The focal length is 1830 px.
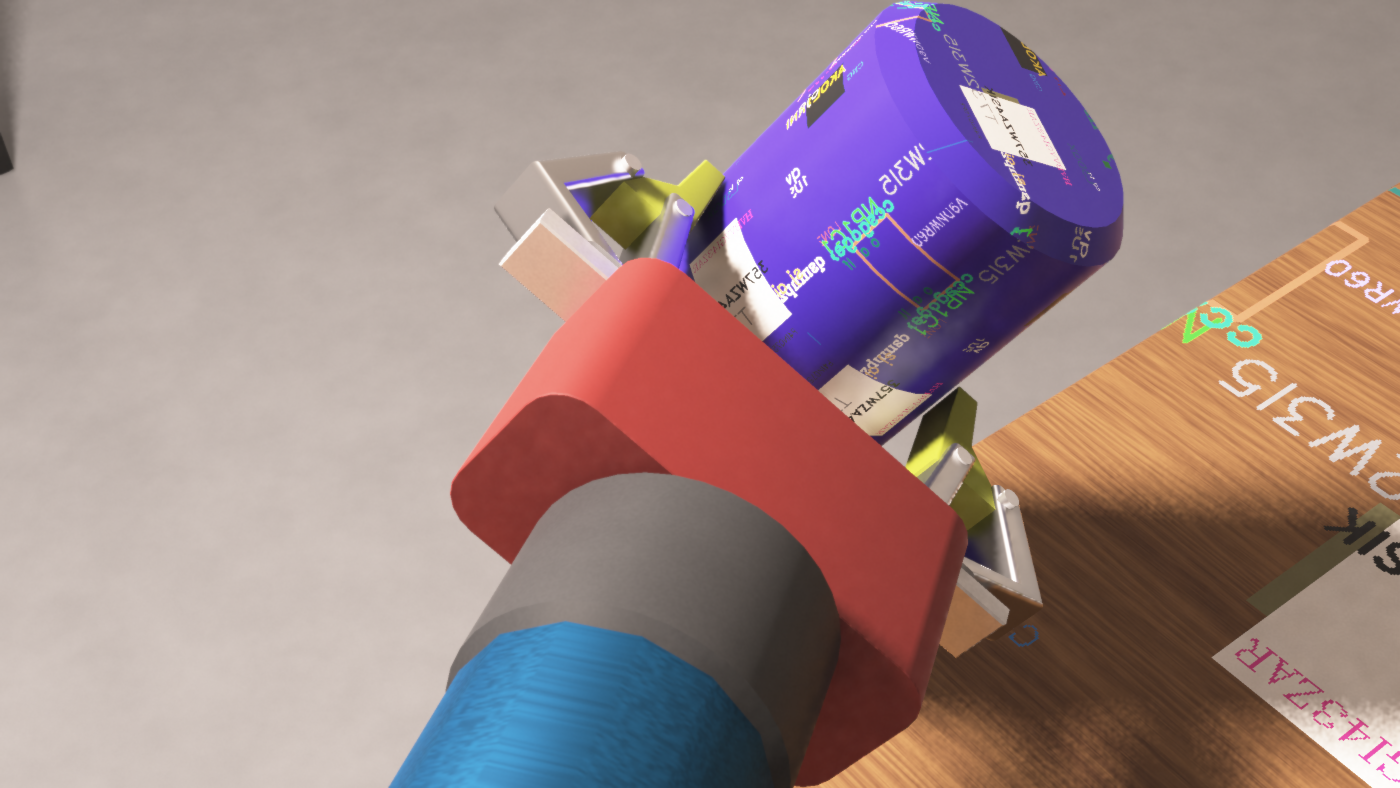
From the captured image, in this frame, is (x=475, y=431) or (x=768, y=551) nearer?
(x=768, y=551)

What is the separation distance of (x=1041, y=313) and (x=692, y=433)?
0.110m

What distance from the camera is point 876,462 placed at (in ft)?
1.220

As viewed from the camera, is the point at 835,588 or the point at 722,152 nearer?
the point at 835,588

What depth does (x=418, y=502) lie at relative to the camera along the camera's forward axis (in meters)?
1.379

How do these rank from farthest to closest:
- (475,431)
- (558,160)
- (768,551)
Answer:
1. (475,431)
2. (558,160)
3. (768,551)

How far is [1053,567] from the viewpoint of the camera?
1.715 ft

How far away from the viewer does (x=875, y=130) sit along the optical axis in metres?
0.387

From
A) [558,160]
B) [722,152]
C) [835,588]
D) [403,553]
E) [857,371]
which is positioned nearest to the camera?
[835,588]

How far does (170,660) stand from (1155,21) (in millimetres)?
1123

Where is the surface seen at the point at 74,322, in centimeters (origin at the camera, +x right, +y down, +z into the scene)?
(-52.8, -6.0, 154.4)

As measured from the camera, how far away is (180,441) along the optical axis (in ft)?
4.712

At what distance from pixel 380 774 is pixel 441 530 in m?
0.215

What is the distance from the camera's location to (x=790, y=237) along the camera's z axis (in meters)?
0.404

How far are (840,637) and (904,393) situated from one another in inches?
3.92

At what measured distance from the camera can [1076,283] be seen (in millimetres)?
405

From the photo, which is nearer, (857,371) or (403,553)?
(857,371)

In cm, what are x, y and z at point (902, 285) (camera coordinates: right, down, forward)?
(4.4, -2.3, 39.5)

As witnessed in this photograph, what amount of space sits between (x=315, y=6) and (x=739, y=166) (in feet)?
5.108

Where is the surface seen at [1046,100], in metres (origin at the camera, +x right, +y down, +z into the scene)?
(0.079, -0.067, 0.420)

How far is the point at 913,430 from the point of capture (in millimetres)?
1414

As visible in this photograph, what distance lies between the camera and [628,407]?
33.2 centimetres

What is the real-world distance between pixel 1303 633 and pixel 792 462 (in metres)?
0.216
